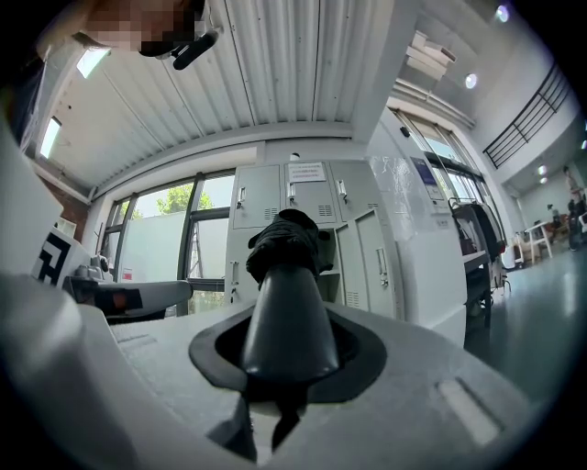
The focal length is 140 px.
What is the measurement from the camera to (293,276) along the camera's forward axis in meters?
0.094

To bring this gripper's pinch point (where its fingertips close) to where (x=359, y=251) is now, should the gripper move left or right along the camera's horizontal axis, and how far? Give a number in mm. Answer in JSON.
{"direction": "right", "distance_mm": 280}

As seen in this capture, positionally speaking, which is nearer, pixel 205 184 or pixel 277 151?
pixel 277 151

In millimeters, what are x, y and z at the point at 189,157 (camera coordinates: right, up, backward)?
(-1401, 1023, -1476)

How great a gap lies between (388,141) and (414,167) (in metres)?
0.506

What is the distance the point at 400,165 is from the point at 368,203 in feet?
2.021

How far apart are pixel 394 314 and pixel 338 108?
6.505 feet

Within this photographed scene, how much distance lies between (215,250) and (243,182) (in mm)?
1036

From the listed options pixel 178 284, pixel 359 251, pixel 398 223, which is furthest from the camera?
pixel 398 223

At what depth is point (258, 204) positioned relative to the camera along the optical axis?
744 millimetres

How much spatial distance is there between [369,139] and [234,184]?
168.2 centimetres

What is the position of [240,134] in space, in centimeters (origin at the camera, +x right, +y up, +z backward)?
(-62.7, 118.2, -139.9)

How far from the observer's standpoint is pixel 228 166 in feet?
5.570

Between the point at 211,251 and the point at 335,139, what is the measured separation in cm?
200.3

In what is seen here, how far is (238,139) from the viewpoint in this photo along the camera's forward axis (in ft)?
4.637

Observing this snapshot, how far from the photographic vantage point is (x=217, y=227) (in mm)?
1535

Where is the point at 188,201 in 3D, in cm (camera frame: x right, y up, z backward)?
(-136.2, 41.1, -153.2)

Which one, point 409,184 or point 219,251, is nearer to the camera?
point 409,184

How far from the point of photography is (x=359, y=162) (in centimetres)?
82.6

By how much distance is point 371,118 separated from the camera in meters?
1.146

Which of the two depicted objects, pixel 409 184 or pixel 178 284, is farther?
pixel 409 184

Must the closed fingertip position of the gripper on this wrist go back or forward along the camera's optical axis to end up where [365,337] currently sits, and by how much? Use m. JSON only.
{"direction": "back", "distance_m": 0.055}

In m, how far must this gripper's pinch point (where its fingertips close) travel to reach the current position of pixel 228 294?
0.582

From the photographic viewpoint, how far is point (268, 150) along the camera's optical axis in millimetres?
1457

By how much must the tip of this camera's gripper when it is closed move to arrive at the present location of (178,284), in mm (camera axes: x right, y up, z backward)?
(-120, -4, -16)

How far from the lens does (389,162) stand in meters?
0.904

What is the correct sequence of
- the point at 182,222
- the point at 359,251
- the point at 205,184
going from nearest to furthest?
1. the point at 359,251
2. the point at 182,222
3. the point at 205,184
